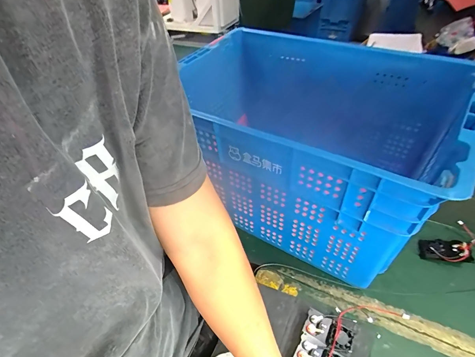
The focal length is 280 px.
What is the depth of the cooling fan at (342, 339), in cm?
50.7
